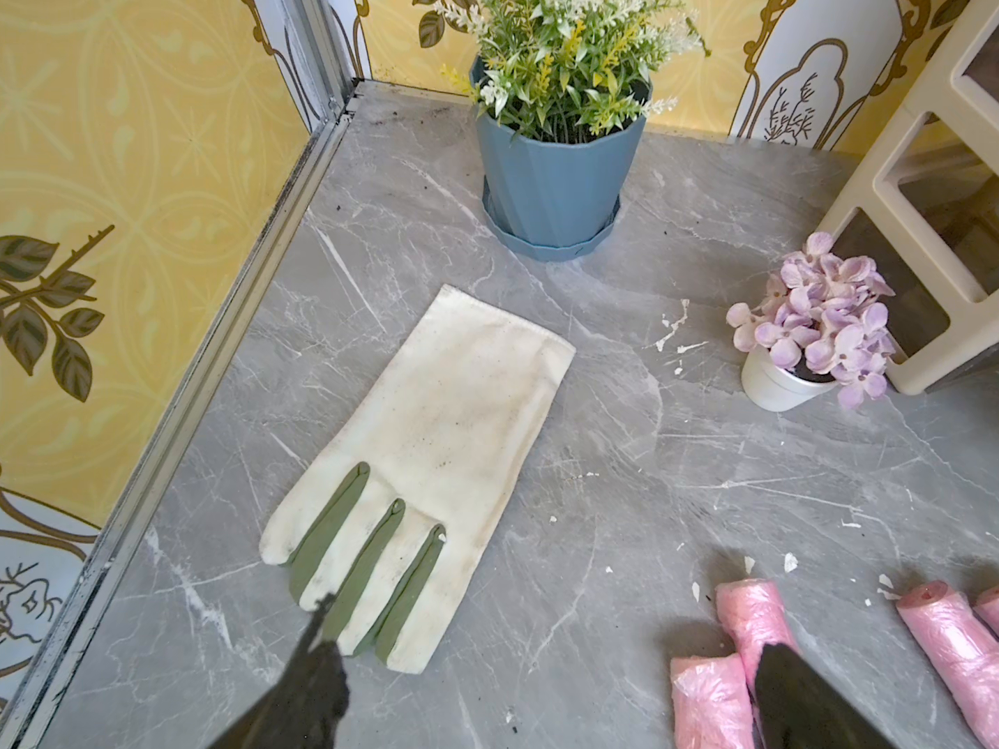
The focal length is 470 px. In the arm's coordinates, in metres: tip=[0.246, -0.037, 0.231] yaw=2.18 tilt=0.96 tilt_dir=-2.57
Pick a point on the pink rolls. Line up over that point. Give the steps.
Pink rolls: at (716, 729)
Going straight down, the gripper lands at: (524, 669)
Gap right in the picture ≈ 0.105 m
Gap up in the picture ≈ -0.027 m
Picture right, in the arm's axes = (cos(yaw), sin(yaw)) = (cos(2.18), sin(2.18)) = (-0.572, 0.820)
Picture up, in the arm's axes = (-sin(yaw), cos(yaw)) = (-0.820, -0.572)
Move = gap right × picture right + gap up × picture up = 0.105 × (-0.572, 0.820) + (-0.027) × (-0.820, -0.572) = (-0.038, 0.102) m
New position = tip + move = (0.246, -0.037) + (-0.038, 0.102) = (0.208, 0.065) m
Length of the move = √((-0.038)² + 0.102²) = 0.109 m
Lined up before the move (within 0.02 m)? 0.109 ≥ 0.02, so no
